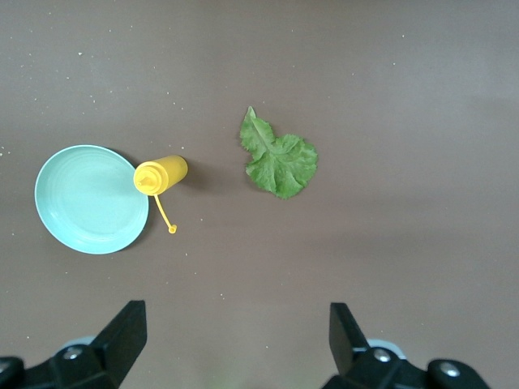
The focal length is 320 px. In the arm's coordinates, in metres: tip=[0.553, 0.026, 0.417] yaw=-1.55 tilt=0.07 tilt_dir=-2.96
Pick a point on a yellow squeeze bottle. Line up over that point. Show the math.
Yellow squeeze bottle: pixel (156, 176)
Spot straight below the gripper: (250, 186)
Gap right in the picture: about -0.123 m
Gap up in the picture: about 0.040 m
Picture right, in the arm's axes = (cos(yaw), sin(yaw)) = (cos(-1.55), sin(-1.55)) = (0.021, -1.000)
Picture up, in the arm's axes = (-sin(yaw), cos(yaw)) = (1.000, 0.021)
Move = gap right * picture right + gap up * picture up = -0.123 * (0.021, -1.000) + 0.040 * (1.000, 0.021) = (0.037, 0.124) m
Goal = tip + move = (0.553, 0.026) + (0.037, 0.124) = (0.590, 0.150) m
Distance to move = sqrt(0.037^2 + 0.124^2) = 0.129 m
Lined up to begin with (within 0.02 m)? 0.129 >= 0.02, so no
